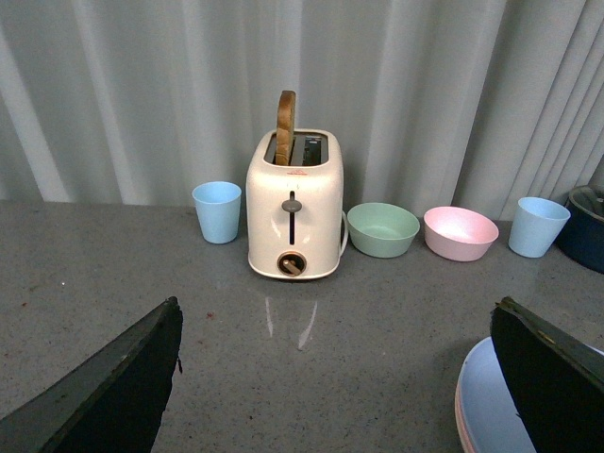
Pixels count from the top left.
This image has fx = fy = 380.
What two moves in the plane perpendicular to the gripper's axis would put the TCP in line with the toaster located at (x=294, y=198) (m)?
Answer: left by 0.017 meters and down by 0.125 meters
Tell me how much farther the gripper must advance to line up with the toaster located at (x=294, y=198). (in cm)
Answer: 34.1 centimeters
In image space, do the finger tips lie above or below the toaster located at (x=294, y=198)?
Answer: below
